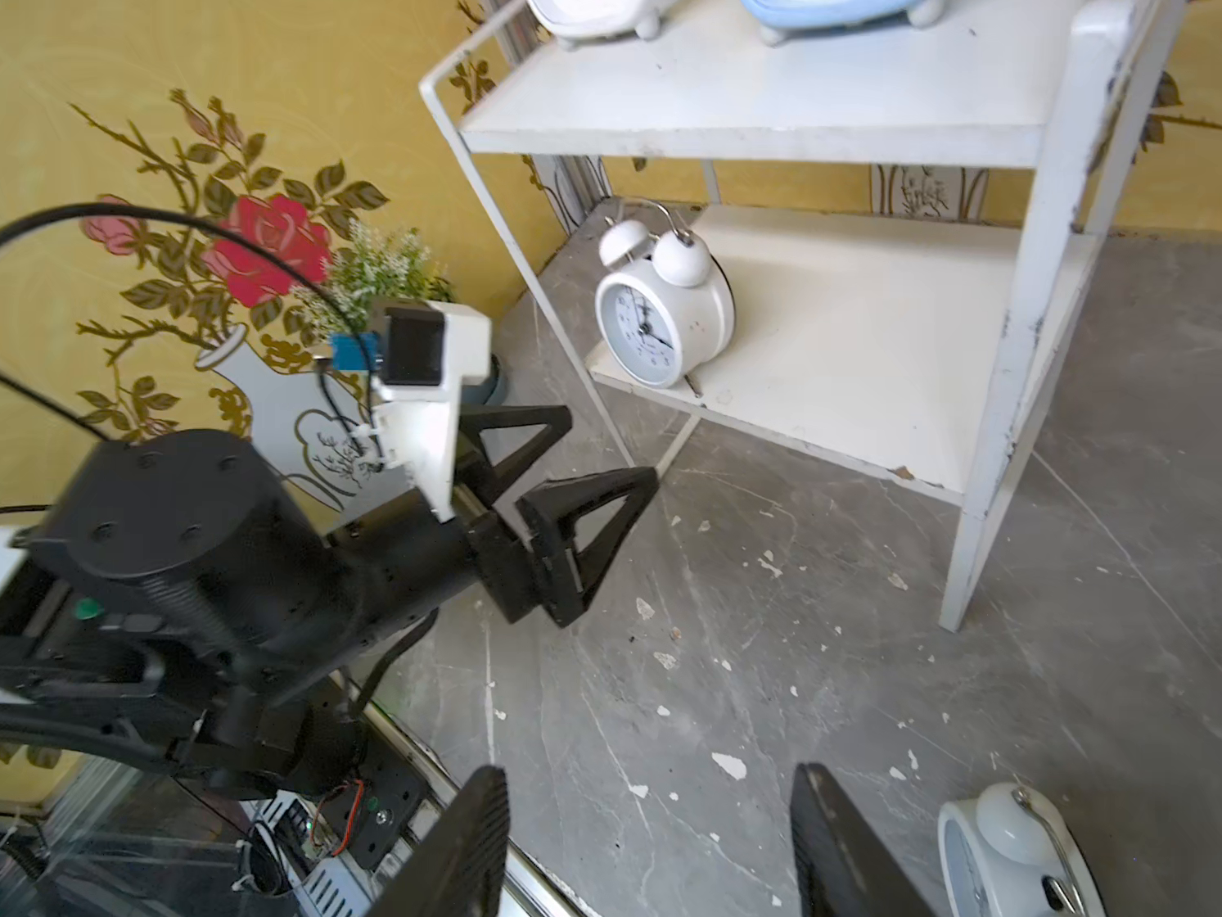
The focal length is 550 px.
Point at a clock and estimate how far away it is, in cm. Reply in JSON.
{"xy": [661, 299], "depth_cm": 31.9}
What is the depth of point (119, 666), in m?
0.230
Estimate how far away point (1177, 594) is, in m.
0.369
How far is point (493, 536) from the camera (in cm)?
25.7
